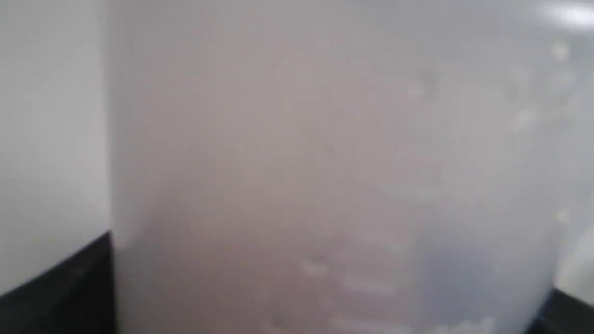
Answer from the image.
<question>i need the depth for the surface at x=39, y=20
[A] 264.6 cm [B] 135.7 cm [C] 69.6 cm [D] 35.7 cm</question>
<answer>D</answer>
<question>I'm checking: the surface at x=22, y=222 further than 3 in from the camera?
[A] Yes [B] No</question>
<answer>A</answer>
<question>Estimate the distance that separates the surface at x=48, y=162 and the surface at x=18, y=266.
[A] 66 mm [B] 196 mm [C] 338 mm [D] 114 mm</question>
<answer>A</answer>
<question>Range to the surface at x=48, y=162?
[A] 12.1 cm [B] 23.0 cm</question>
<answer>B</answer>
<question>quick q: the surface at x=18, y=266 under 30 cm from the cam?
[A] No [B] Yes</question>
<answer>B</answer>
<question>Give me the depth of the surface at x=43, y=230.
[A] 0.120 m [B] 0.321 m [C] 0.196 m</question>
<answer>C</answer>
